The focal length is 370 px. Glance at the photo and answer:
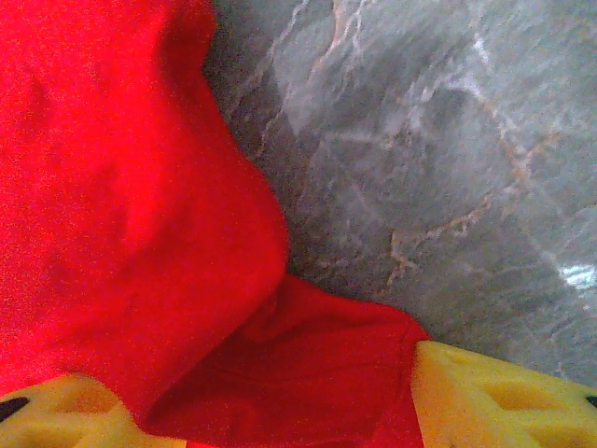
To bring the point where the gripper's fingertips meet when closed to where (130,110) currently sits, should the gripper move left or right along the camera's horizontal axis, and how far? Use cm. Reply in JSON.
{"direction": "left", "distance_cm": 3.5}

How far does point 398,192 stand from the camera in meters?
0.082

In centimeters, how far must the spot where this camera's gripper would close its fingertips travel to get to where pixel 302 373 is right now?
1.0

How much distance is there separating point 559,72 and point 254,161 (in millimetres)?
64

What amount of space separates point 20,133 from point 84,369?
5.1 cm

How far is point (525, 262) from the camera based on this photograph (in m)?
0.080

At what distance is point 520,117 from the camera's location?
0.072m

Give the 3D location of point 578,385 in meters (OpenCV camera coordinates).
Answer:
(0.052, 0.031, 0.068)

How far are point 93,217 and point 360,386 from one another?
70 mm

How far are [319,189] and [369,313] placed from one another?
0.032m

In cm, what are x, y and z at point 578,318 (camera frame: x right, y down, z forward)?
(6.2, 2.2, 8.1)

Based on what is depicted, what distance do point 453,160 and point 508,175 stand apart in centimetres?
1.2

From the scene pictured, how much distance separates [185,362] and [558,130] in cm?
8.7

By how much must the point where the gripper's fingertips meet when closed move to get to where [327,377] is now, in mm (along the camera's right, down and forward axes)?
(6, 1, -10)

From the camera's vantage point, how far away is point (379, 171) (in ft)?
0.266

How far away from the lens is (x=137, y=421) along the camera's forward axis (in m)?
0.063

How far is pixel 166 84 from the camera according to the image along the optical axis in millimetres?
72

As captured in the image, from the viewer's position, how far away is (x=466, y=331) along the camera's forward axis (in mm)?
88

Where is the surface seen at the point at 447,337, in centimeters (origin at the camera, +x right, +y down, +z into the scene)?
(3.6, 2.9, 9.0)

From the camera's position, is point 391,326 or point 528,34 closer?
point 528,34

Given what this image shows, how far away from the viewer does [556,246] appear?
78mm

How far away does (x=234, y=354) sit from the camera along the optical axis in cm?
8.2
